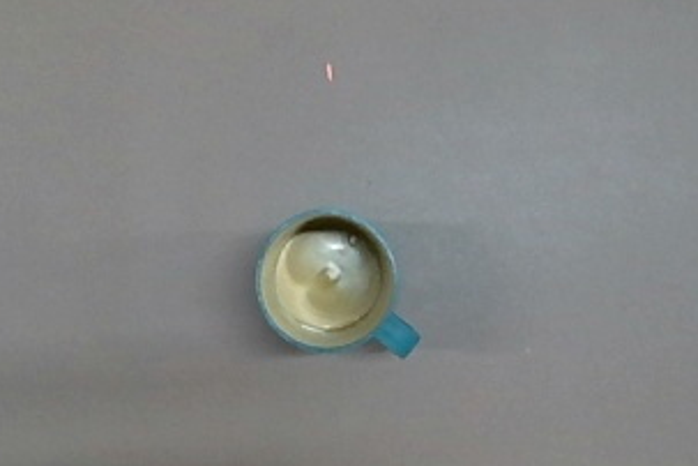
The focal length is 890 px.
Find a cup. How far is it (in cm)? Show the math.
Position in the image: (323, 271)
Edge pixels: (256, 283), (397, 283)
Apparent size = 397 - 256 = 141 px
Real size: about 9.1 cm
Distance from the camera = focal length * real size / apparent size = 890 * 9.1 / 141 = 57.4 cm
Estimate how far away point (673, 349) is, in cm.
60.0
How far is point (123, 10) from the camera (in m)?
0.60
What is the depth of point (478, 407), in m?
0.60
